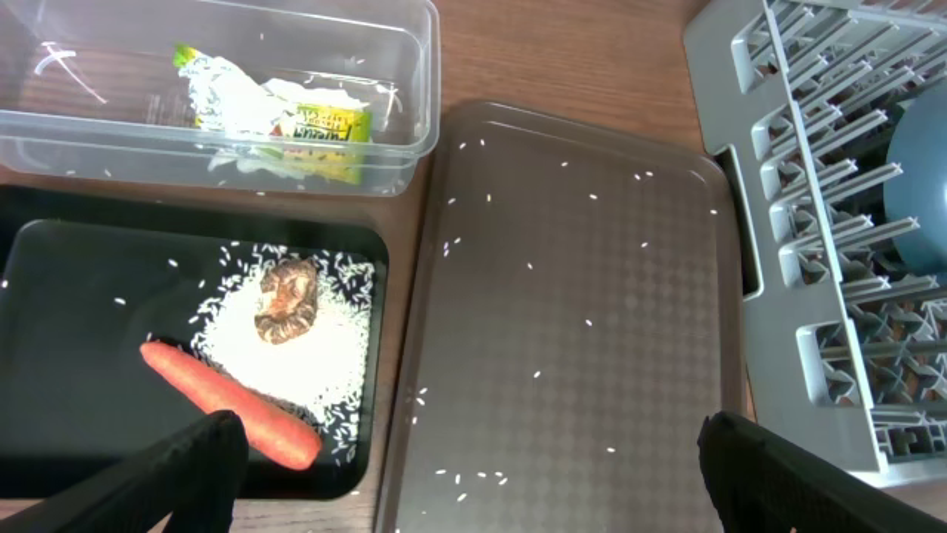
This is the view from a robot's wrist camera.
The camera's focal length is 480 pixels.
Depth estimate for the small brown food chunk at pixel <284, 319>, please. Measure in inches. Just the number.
13.2

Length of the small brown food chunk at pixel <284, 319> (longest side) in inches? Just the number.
2.3

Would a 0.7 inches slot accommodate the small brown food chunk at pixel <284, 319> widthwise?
No

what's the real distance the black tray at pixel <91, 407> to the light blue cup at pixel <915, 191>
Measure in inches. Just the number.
26.6

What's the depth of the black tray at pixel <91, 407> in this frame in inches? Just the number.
12.4

